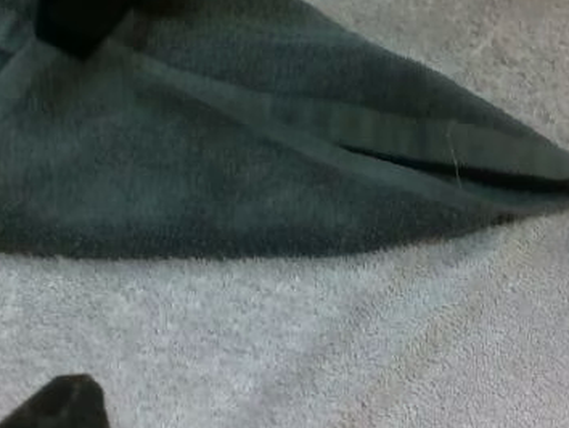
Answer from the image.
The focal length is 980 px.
Input: From this vantage point, how far off is the point at <418, 300> (inches)?
Output: 15.0
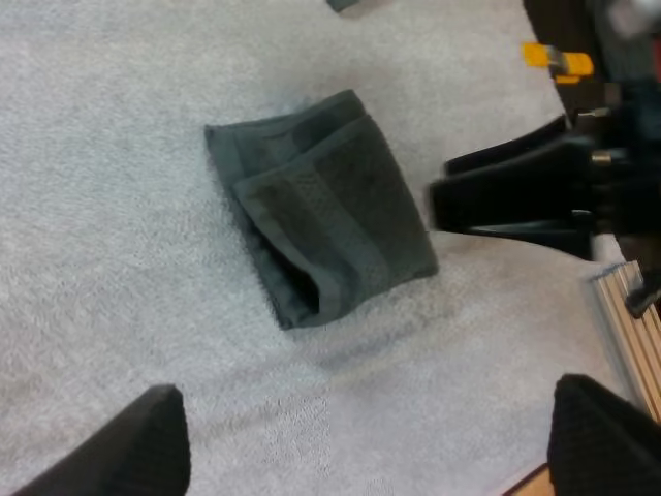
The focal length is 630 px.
Input: From this vantage point, how far off is the point at <427, 289> (inches)?
Output: 20.3
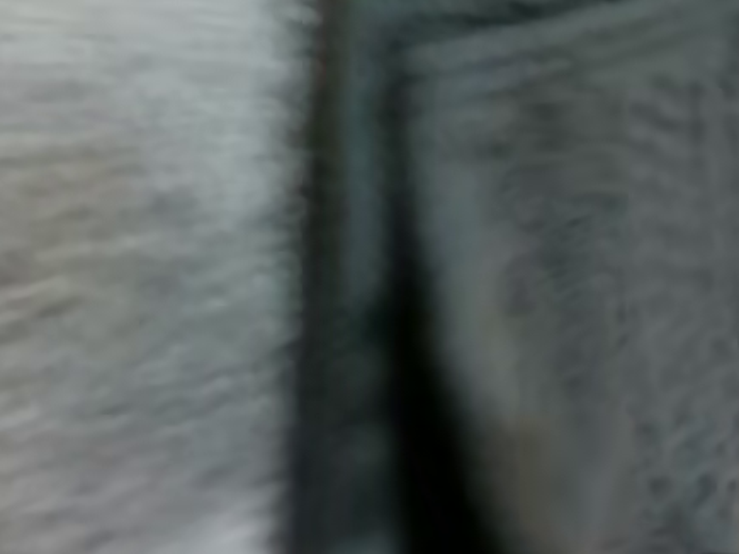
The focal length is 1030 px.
Input: From this vantage point, how far off is the point at <252, 339> (inches)?
Output: 4.9
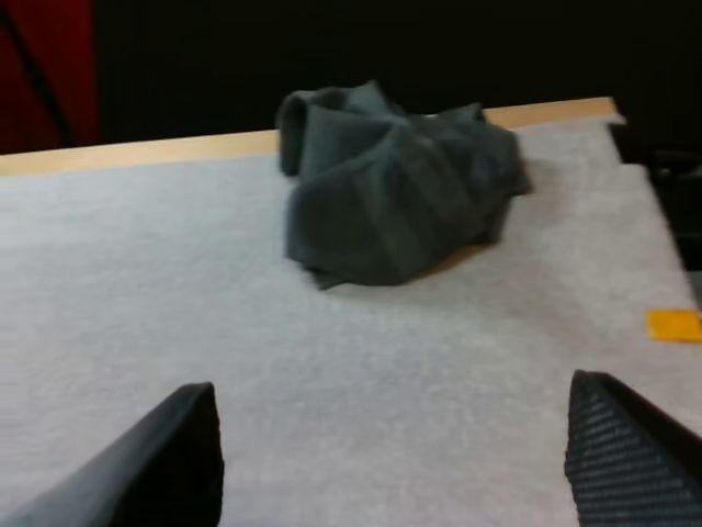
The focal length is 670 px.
Input: From this vantage point, how far off is the point at <682, 164> (inches)?
Output: 26.0
